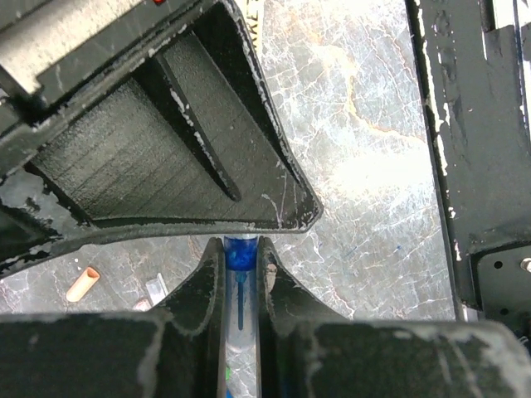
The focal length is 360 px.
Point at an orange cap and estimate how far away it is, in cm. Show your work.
Pixel: (83, 284)
Endpoints: (69, 301), (95, 270)
Apparent size = √((95 - 69)² + (301 - 270)²) = 40 px
Physical size ≈ 3.3 cm
Distance from the camera = focal length × physical size / apparent size = 360 × 3.3 / 40 = 29.7 cm
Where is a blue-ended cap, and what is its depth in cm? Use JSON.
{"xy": [240, 254], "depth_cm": 12.2}
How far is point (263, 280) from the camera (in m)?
0.10
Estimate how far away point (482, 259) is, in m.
0.27
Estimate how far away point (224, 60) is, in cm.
9.5
